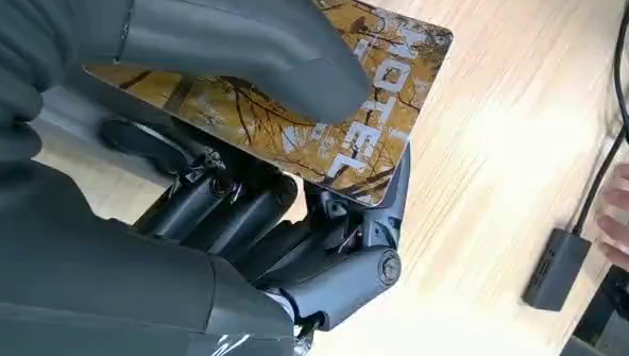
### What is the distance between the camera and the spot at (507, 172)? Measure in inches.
The camera is 13.7 inches from the spot at (507, 172).

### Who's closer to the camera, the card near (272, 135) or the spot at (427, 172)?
The card near (272, 135) is closer to the camera.

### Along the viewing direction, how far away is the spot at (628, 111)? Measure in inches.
It's about 16.8 inches away.

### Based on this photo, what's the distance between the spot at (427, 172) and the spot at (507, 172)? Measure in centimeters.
Just about 9.4 centimeters.

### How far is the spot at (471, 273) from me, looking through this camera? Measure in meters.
Looks like 0.371 meters.

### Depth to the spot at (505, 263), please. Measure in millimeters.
About 398 millimeters.

